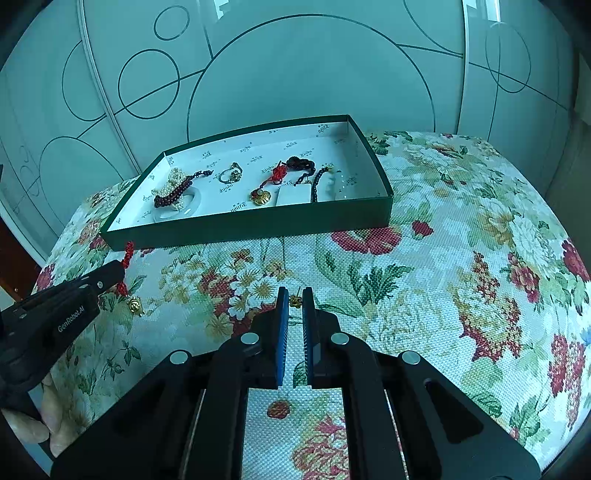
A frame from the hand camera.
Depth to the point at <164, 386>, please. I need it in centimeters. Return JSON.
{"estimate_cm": 5.2}
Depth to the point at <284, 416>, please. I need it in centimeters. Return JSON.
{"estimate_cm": 10.6}
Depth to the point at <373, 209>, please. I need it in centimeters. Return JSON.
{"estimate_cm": 17.8}
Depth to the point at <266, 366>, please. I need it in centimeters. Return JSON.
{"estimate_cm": 7.0}
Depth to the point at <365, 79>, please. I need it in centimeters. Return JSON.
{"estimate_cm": 31.0}
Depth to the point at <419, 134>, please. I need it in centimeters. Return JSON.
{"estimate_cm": 32.4}
